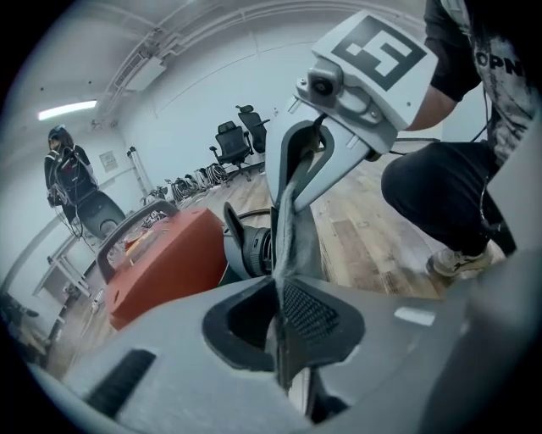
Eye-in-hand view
Prompt: Tell me the distance between the camera and the spot at pixel column 236, row 168. No need to be exact.
Response: ~261 cm

Prompt: Not the pixel distance, the real one: how far is the spot at pixel column 346, row 226 from the spot at pixel column 374, row 169? No need to be exact.
Response: ~97 cm

Prompt: i need the depth for the spot at pixel column 365, row 179
No need to be exact.
Response: ~98 cm

